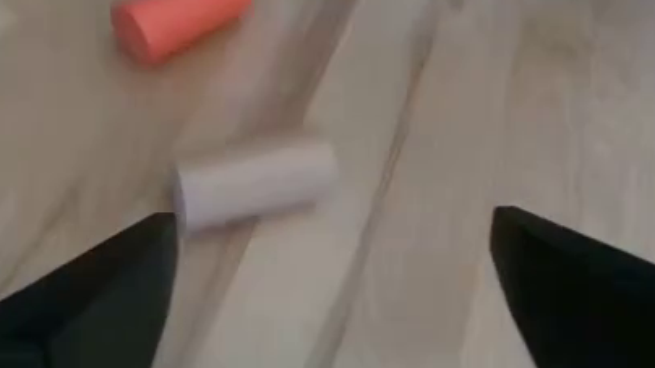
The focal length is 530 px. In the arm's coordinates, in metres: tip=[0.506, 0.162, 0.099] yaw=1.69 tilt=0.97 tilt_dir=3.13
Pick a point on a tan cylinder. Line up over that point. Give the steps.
Tan cylinder: at (271, 174)
Where the gripper would land: (259, 345)
Offset right in the image ≈ -0.002 m
Offset up in the image ≈ 0.055 m
Image right, in the arm's axes = (cos(yaw), sin(yaw)) = (cos(1.69), sin(1.69)) = (-0.119, 0.993)
Image up, in the arm's axes = (-sin(yaw), cos(yaw)) = (-0.993, -0.119)
Move = offset right · image right + offset up · image up = -0.002 · (-0.119, 0.993) + 0.055 · (-0.993, -0.119) = (-0.054, -0.009) m
Target = tip + move = (0.506, 0.162) + (-0.054, -0.009) = (0.452, 0.153) m
Length of the move = √((-0.054)² + (-0.009)²) = 0.055 m
Lined up before moving (within 0.02 m)? 0.055 ≥ 0.02, so no
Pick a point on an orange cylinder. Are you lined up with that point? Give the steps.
Orange cylinder: at (188, 5)
Where the gripper would land: (259, 345)
Offset right in the image ≈ -0.040 m
Offset up in the image ≈ 0.133 m
Image right, in the arm's axes = (cos(yaw), sin(yaw)) = (cos(1.69), sin(1.69)) = (-0.119, 0.993)
Image up, in the arm's axes = (-sin(yaw), cos(yaw)) = (-0.993, -0.119)
Move = offset right · image right + offset up · image up = -0.040 · (-0.119, 0.993) + 0.133 · (-0.993, -0.119) = (-0.127, -0.056) m
Target = tip + move = (0.506, 0.162) + (-0.127, -0.056) = (0.379, 0.106) m
Length of the move = √((-0.127)² + (-0.056)²) = 0.139 m
Lined up (within 0.02 m)? 0.139 ≥ 0.02, so no
